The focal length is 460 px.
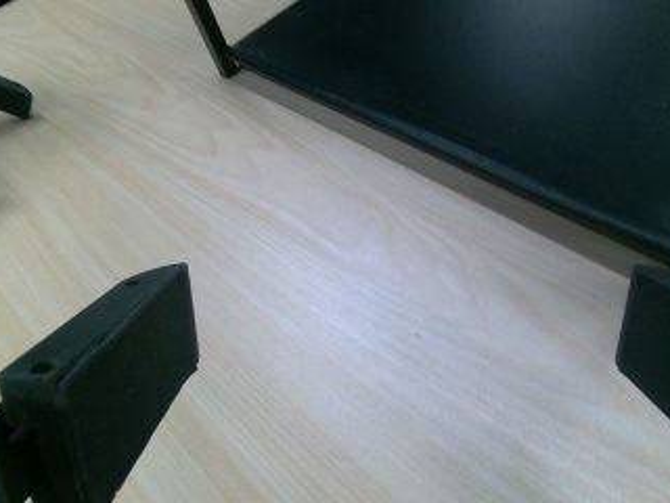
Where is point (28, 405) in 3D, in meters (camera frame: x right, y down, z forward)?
(-0.038, 0.019, 0.060)

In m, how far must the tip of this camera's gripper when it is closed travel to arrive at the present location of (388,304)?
0.08

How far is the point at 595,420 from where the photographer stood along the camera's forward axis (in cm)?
14.6

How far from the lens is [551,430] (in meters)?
0.15

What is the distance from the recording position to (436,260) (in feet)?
0.64

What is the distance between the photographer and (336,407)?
0.17 meters

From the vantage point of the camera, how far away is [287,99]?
10.97 inches

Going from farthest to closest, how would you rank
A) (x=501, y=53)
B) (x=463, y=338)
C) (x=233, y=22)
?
(x=233, y=22) > (x=501, y=53) > (x=463, y=338)

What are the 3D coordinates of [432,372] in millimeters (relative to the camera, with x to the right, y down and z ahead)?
(36, 45, 167)

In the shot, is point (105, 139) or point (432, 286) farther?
point (105, 139)

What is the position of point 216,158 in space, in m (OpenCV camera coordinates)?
(-0.066, -0.052, 0.261)

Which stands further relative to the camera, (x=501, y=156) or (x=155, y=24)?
(x=155, y=24)

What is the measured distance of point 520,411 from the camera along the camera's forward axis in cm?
15.3

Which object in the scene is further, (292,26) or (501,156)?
(292,26)

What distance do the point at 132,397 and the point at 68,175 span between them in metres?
0.25

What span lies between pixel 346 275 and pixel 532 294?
0.08m

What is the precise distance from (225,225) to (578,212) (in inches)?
6.34

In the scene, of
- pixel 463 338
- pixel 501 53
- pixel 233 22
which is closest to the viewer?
pixel 463 338

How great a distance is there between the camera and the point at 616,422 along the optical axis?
5.70 inches

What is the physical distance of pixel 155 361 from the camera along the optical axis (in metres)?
0.08

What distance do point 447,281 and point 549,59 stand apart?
136 mm

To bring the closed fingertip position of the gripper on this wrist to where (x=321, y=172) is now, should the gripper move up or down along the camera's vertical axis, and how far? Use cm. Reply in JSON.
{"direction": "up", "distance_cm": 4.7}

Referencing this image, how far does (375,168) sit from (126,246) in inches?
5.17

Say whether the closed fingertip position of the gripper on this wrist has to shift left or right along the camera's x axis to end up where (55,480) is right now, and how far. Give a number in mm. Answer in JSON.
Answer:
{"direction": "left", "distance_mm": 54}

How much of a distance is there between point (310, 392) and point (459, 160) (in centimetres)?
11.9

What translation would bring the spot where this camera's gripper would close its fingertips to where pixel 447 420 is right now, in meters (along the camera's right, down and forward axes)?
(0.023, 0.052, 0.045)

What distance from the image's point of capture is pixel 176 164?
264 millimetres
